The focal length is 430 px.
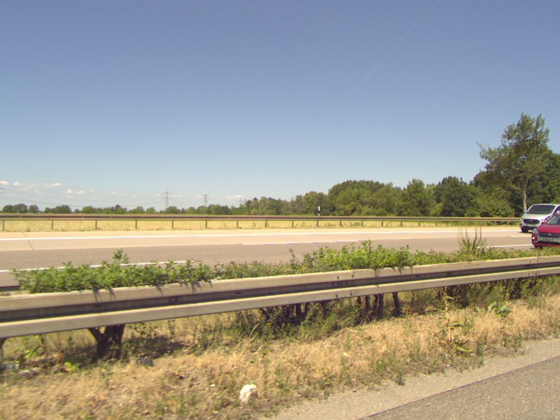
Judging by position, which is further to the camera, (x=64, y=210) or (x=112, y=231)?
(x=64, y=210)

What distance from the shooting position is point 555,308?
6.30m

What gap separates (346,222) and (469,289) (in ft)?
76.1

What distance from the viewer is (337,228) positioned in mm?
25270

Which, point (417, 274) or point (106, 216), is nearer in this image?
point (417, 274)

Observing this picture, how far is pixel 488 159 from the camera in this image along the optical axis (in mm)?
48201

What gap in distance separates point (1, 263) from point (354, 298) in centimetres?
796

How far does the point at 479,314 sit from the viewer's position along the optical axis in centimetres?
541

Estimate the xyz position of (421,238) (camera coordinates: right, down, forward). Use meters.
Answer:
(6.23, 1.19, 19.89)

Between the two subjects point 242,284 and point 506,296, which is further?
point 506,296

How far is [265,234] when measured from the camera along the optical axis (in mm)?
19595

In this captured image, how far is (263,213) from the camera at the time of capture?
26036 mm

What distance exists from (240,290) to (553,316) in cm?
429

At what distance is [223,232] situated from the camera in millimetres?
19873

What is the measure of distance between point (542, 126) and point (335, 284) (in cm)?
5012

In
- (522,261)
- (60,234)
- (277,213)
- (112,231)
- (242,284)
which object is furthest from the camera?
(277,213)

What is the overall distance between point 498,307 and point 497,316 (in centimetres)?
19

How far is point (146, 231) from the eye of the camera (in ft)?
61.7

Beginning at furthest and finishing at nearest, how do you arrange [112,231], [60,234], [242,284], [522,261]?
[112,231] → [60,234] → [522,261] → [242,284]

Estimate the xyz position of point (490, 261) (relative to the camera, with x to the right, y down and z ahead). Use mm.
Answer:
(3020, 712, 6534)

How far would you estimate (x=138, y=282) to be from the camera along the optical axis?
3671 millimetres

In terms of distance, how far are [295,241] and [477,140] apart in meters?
39.0

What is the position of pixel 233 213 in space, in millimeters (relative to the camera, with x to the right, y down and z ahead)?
(-2714, 187, 24783)
